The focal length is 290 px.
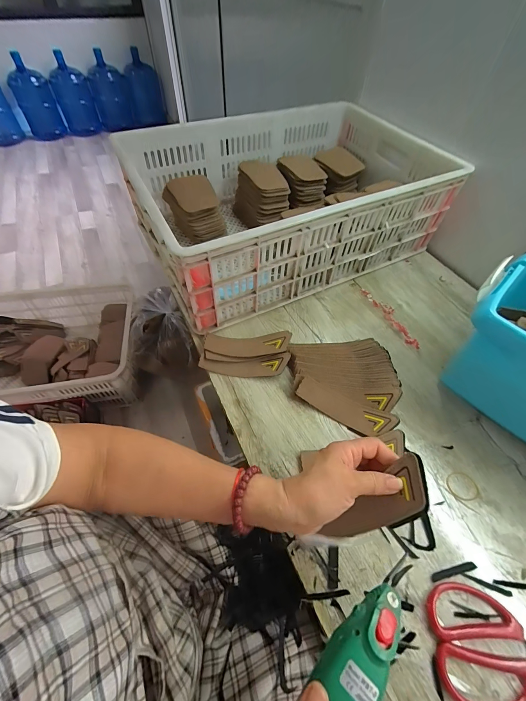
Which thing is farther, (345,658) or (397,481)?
(397,481)

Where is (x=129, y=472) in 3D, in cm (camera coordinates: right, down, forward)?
(-12.7, 11.6, 28.0)

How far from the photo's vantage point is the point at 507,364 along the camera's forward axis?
15.09 inches

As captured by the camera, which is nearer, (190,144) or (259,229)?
(259,229)

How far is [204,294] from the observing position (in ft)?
1.54

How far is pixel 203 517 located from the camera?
11.11 inches

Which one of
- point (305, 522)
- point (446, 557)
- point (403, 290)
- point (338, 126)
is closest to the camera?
point (305, 522)

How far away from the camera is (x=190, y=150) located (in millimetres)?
691

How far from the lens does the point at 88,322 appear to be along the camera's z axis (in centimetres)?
129.1

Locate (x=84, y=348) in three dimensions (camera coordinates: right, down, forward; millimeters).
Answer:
(-657, -8, 1077)

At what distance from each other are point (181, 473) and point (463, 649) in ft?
1.14

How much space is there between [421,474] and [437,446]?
19.7 centimetres

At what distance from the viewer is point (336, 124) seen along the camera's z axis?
81.7 centimetres

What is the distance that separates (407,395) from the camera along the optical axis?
0.49 m

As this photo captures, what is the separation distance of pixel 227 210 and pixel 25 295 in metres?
0.93

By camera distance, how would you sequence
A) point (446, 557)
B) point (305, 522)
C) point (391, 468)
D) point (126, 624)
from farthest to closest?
point (446, 557), point (391, 468), point (305, 522), point (126, 624)

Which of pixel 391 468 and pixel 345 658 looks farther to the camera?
pixel 391 468

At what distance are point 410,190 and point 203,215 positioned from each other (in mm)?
416

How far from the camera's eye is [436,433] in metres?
0.45

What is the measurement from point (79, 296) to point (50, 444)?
1155mm

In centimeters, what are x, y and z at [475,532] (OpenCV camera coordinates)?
(27.3, 23.3, 37.7)

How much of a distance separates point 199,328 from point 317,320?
0.23 meters

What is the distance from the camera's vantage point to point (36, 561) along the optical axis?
178 mm
